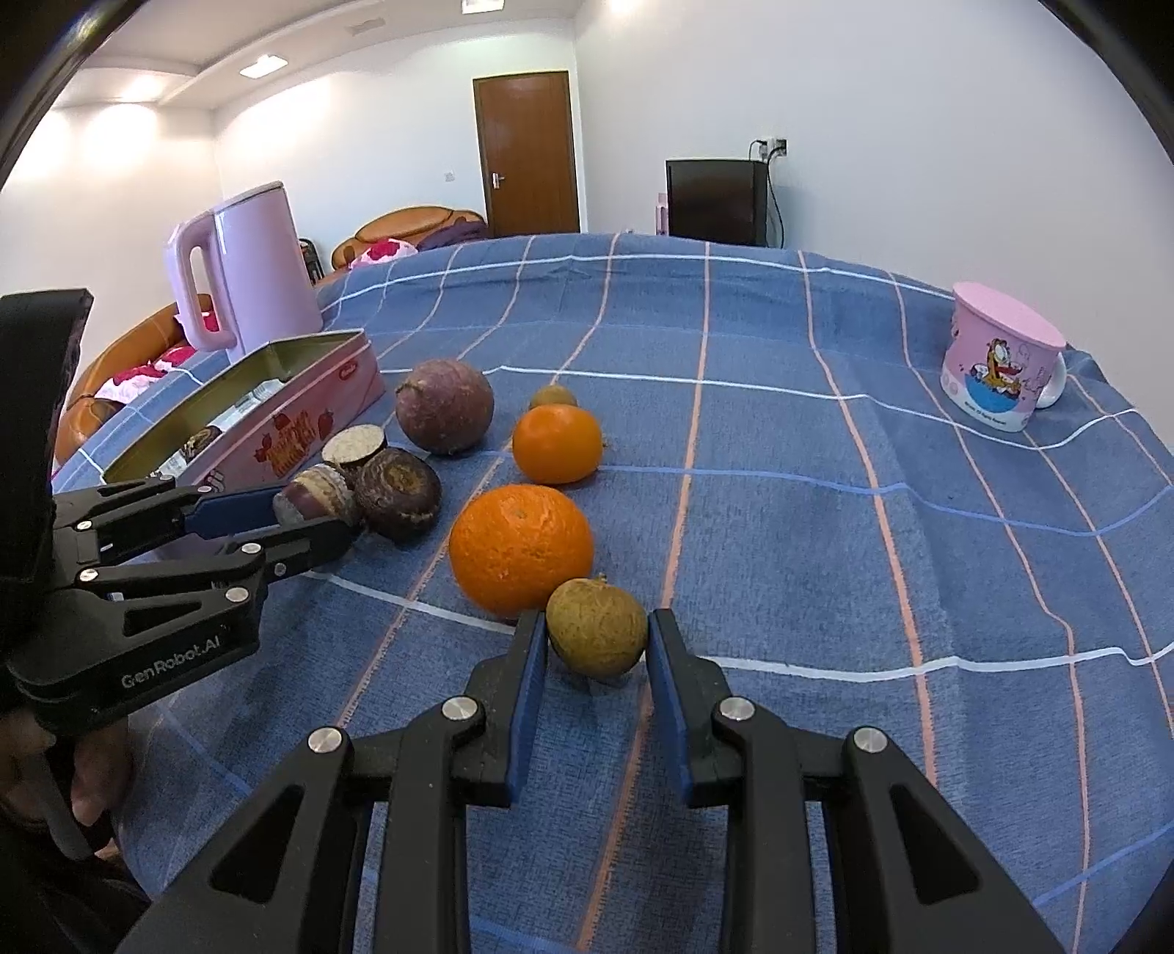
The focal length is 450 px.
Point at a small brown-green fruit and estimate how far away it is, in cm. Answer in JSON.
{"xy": [595, 626], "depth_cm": 10.6}
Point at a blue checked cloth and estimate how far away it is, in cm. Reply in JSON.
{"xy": [808, 514], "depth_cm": 16.9}
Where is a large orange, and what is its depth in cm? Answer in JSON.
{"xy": [520, 547], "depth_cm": 12.7}
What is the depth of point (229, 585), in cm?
10.1
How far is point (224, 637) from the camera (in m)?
0.085
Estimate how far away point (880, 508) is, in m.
0.166
